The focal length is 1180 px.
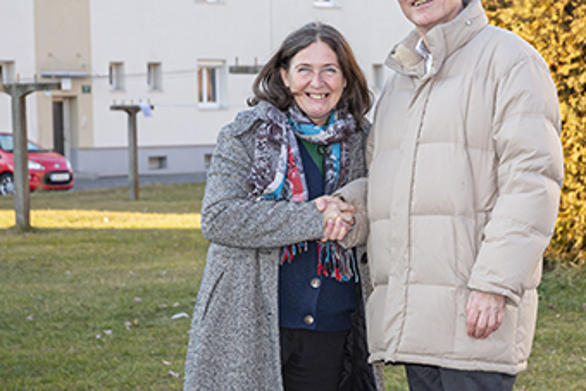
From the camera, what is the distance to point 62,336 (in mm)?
9133

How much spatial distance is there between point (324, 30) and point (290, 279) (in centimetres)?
88

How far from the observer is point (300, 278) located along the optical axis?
406 cm

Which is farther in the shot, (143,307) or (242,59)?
(242,59)

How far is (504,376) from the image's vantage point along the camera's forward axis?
3.69 m

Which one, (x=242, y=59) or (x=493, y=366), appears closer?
(x=493, y=366)

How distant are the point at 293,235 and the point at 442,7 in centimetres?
90

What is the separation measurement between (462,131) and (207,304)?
1060 mm

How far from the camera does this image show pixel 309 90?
13.4 feet

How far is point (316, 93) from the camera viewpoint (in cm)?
407

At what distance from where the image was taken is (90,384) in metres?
7.51

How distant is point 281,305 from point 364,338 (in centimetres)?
34

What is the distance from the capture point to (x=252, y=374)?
3988 millimetres

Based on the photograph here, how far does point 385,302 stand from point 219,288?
0.58 metres

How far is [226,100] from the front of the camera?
39166 millimetres

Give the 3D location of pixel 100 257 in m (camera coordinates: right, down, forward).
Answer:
(-2.27, 0.73, 14.13)

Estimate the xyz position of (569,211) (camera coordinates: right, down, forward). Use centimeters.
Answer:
(263, 15, 1118)

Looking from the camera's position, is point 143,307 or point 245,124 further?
point 143,307

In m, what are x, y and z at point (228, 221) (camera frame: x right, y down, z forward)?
(-0.21, 0.09, 3.95)

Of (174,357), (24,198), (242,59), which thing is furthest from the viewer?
(242,59)

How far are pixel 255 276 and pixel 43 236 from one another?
515 inches

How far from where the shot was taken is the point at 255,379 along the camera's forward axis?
4000 mm

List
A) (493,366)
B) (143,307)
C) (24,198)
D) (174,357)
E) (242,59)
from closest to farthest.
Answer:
1. (493,366)
2. (174,357)
3. (143,307)
4. (24,198)
5. (242,59)
